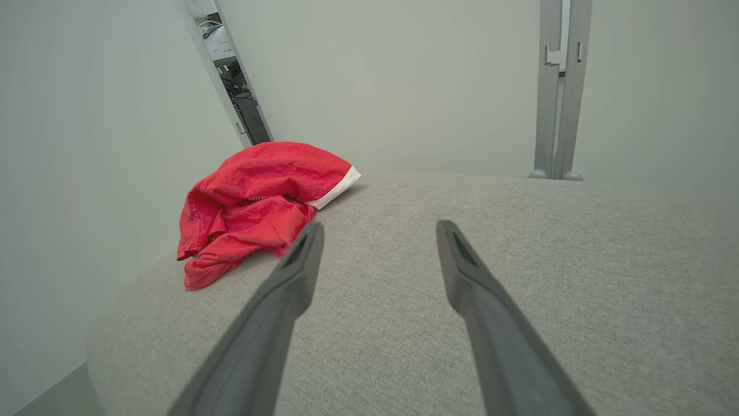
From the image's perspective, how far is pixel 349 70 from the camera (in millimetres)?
804

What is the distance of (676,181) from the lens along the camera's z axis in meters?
0.512

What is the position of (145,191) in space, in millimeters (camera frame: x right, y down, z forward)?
(-592, -38, 743)

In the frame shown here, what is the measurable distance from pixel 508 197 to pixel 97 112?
34.98 inches

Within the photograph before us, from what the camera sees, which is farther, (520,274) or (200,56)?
(200,56)

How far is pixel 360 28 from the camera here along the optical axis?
0.720 metres

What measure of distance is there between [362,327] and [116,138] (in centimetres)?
79.8

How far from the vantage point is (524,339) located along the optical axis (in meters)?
0.065

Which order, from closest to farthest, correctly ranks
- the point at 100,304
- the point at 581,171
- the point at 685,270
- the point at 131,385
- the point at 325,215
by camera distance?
the point at 685,270, the point at 131,385, the point at 325,215, the point at 581,171, the point at 100,304

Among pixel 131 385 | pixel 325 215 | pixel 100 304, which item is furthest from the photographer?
pixel 100 304

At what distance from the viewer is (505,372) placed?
0.199ft

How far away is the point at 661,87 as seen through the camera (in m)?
0.465

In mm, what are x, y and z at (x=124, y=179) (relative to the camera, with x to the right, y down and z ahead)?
(-619, -67, 707)

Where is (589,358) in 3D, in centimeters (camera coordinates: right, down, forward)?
(14.4, 10.0, 18.2)

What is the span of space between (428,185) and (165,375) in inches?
15.43

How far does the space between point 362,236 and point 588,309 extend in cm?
23.2

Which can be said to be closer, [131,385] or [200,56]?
[131,385]

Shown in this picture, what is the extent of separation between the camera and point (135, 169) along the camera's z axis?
0.719 meters

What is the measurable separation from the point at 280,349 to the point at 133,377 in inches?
13.99

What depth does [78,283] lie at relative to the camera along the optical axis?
0.667 m

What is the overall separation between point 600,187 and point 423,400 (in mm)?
337

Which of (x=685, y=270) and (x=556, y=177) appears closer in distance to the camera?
(x=685, y=270)

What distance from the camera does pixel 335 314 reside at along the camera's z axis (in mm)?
268
